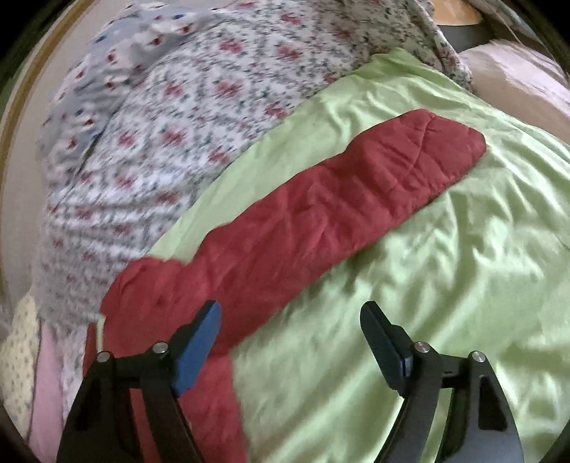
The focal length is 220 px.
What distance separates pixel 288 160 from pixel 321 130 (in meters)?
0.077

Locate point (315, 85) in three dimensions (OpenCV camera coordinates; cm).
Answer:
(5.7, -34.5, 38.3)

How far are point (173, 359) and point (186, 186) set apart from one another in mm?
440

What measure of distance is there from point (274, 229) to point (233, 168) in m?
0.258

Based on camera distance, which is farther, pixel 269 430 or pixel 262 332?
pixel 262 332

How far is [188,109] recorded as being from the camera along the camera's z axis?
357mm

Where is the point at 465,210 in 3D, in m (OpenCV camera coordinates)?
(0.168, -0.032, 0.158)

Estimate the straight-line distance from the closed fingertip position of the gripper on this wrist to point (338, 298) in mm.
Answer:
91

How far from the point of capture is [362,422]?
0.131 m

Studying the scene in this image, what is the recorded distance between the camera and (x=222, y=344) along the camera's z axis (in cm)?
22.4

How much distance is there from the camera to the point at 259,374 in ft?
0.696

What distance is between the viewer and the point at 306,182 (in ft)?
0.811

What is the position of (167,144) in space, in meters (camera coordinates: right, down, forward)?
(-0.255, -0.210, 0.376)

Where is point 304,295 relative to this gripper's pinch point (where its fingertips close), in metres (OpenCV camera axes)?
(0.015, 0.018, 0.099)

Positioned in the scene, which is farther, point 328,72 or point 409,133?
point 328,72

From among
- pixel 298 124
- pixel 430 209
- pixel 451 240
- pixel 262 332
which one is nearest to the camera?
pixel 451 240

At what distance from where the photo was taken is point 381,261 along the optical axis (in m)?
0.194

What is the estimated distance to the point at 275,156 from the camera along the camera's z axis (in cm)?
36.8

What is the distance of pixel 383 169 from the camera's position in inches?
7.71

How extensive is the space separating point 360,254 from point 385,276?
0.036 m

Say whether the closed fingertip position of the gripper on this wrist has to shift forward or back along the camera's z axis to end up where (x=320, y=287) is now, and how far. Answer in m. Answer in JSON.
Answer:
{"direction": "forward", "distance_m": 0.093}

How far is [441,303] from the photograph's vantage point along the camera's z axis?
14.3 centimetres

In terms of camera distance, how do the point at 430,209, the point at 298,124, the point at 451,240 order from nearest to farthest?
the point at 451,240 < the point at 430,209 < the point at 298,124

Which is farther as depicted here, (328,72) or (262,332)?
(328,72)

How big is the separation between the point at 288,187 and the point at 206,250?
13.1cm

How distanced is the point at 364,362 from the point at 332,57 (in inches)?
21.89

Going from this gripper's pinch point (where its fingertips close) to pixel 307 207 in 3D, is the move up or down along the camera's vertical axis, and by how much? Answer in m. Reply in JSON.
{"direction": "up", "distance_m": 0.075}
